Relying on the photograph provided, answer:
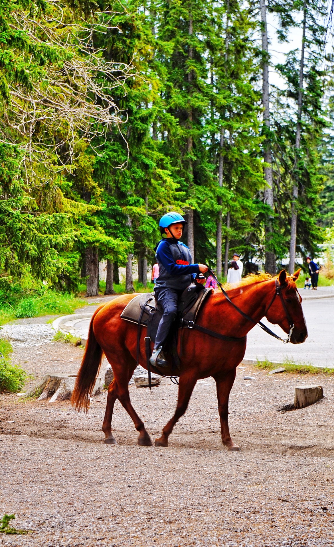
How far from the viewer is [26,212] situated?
24.9 meters

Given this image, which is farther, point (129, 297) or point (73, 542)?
point (129, 297)

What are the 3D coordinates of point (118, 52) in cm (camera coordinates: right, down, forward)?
(-242, -1106, 5406)

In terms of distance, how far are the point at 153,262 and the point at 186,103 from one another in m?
10.6

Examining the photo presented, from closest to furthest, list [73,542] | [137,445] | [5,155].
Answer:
1. [73,542]
2. [137,445]
3. [5,155]

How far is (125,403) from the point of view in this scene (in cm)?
1320

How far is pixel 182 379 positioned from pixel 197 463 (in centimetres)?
228

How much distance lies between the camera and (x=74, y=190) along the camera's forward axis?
53781 millimetres

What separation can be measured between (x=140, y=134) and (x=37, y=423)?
41650 mm

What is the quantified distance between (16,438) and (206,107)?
195ft

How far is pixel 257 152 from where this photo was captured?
3024 inches

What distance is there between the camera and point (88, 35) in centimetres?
5525

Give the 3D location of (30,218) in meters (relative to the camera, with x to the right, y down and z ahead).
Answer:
(-2.41, -0.97, 19.11)

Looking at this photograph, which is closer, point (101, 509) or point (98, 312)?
point (101, 509)

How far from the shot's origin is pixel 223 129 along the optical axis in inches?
2921

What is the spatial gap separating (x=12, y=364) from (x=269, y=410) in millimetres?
9565

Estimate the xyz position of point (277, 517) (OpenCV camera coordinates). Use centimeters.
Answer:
(72, 160, 709)

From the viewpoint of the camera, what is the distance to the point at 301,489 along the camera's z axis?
26.9 ft

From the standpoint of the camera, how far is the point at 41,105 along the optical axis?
25.2 metres

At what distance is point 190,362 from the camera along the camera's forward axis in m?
12.1

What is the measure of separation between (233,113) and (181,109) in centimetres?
450

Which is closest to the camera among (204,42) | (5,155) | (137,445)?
(137,445)
